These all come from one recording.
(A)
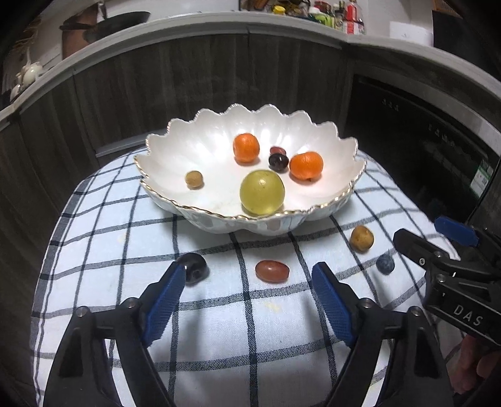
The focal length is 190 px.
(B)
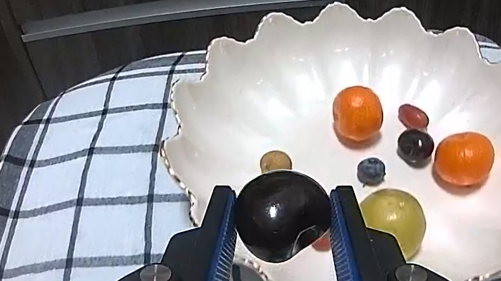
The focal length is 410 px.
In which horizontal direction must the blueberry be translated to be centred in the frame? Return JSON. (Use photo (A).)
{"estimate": "left"}
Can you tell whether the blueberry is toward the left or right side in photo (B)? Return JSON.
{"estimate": "right"}
